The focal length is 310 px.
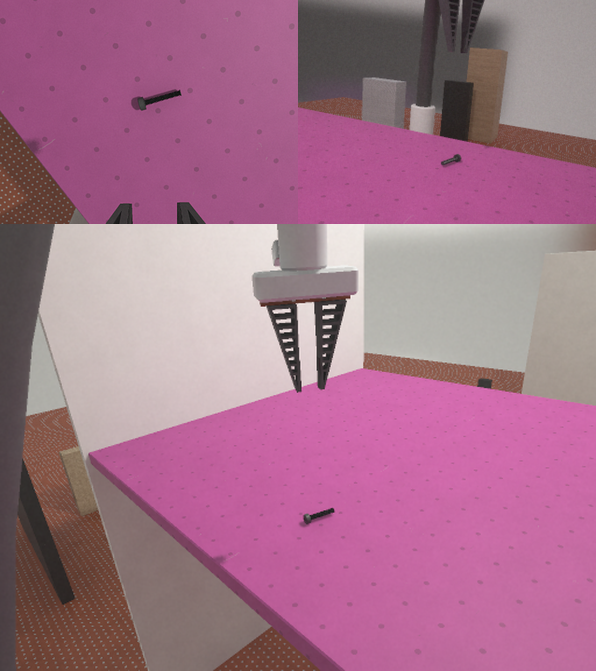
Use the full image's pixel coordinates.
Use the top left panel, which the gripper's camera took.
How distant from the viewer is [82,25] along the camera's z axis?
13.49 inches

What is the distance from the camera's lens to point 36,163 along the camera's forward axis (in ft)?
4.319

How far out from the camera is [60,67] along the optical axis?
1.158ft

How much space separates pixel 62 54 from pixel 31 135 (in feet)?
0.336

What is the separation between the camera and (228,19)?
34.1cm

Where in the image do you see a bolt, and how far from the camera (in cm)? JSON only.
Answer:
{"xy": [157, 99], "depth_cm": 35.1}

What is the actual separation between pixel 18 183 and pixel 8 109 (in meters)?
1.094

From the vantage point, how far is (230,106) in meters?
0.363

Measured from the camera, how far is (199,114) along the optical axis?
0.365 m

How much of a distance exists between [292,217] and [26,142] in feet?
1.133

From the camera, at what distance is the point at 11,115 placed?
366 millimetres

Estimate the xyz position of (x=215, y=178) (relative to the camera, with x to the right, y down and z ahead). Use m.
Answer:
(0.082, 0.082, 0.384)

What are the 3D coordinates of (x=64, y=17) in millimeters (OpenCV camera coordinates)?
(-92, -102, 341)

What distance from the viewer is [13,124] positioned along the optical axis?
368 mm
